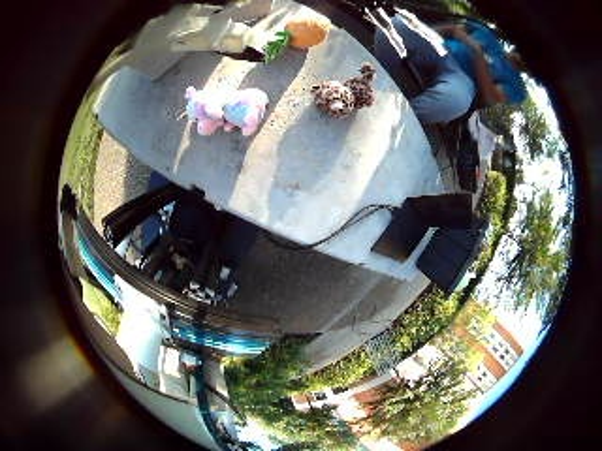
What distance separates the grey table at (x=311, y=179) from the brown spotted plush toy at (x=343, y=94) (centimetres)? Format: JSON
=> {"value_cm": 20.1}
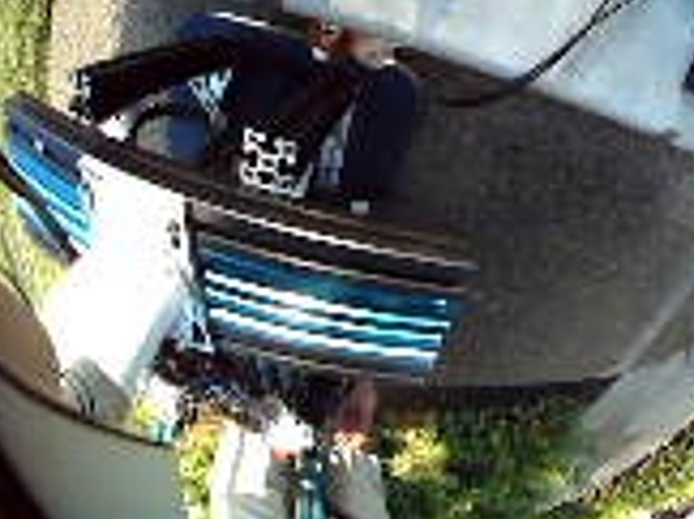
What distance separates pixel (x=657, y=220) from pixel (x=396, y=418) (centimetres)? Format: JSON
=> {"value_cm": 168.5}
